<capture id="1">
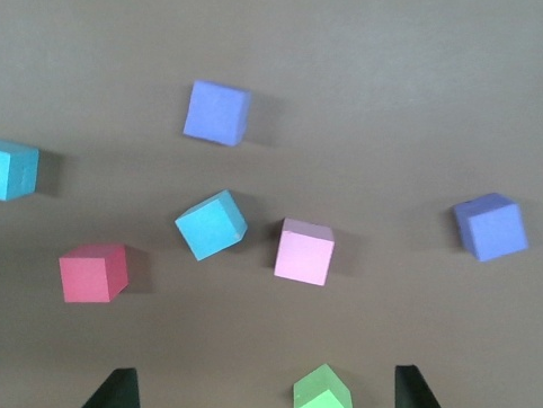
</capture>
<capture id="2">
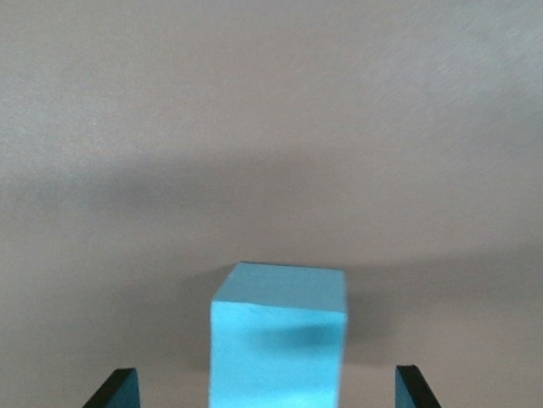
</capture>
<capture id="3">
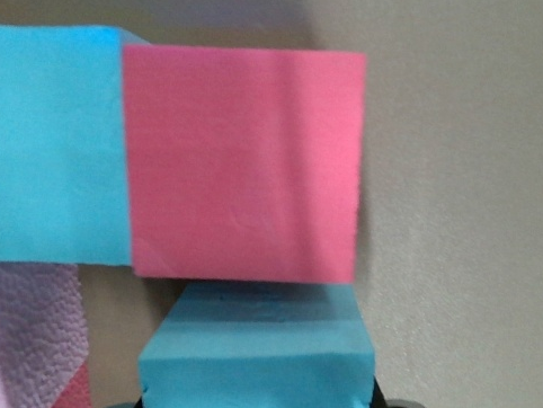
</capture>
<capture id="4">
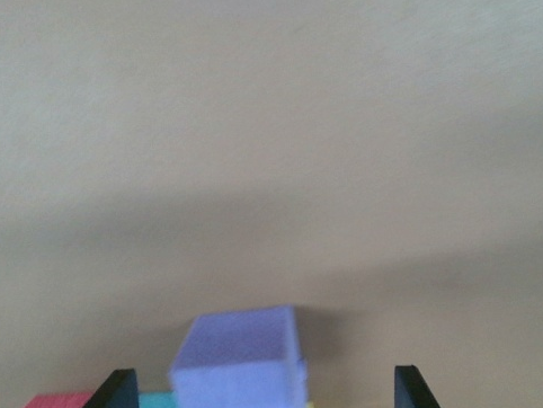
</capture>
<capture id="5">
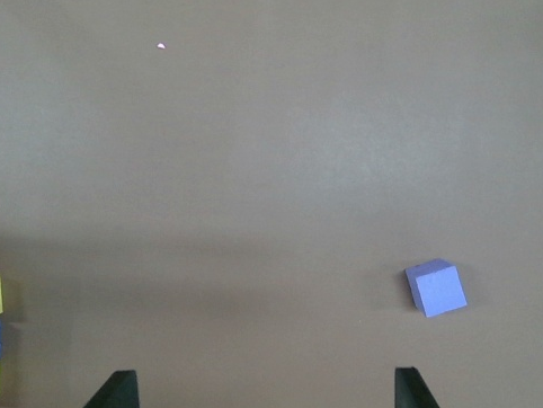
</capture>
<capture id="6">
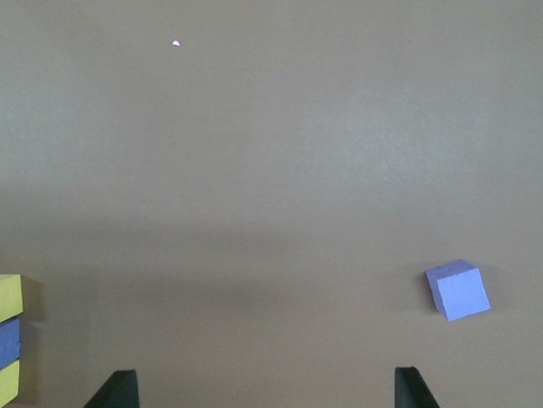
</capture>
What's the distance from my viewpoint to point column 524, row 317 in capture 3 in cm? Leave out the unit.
17.8
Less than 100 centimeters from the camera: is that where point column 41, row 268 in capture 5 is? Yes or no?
yes
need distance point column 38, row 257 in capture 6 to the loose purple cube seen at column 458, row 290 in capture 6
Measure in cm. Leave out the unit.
61.2
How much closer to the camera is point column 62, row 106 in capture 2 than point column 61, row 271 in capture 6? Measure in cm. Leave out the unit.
42.5
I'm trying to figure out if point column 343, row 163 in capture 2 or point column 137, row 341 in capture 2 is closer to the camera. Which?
point column 343, row 163 in capture 2
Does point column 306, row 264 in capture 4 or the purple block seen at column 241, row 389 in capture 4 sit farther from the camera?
point column 306, row 264 in capture 4
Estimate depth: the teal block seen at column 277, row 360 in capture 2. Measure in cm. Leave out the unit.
20.1
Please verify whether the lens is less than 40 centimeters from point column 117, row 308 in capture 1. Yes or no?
no
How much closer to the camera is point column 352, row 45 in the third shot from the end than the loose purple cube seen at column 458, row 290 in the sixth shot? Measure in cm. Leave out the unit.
33.3
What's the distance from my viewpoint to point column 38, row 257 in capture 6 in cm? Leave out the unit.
67.7
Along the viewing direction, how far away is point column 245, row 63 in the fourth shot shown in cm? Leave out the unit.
23.8
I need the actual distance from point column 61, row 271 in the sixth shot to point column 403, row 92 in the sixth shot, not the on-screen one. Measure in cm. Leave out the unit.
57.3
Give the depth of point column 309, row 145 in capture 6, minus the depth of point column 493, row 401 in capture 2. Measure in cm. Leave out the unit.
37.9
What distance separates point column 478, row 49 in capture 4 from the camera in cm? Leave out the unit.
22.6
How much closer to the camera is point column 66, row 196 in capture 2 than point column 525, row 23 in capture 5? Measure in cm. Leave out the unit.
35.5
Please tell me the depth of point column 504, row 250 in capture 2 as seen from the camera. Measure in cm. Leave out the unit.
23.1
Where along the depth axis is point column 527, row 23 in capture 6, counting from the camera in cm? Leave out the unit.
58.8
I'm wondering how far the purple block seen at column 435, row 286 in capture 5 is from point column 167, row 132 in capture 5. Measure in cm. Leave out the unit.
44.2
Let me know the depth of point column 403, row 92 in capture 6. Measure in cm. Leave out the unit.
61.0
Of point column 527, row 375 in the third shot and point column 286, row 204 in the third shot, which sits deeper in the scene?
point column 527, row 375 in the third shot
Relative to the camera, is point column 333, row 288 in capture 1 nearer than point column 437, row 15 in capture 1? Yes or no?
no
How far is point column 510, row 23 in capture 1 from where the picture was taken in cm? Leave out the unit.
49.8
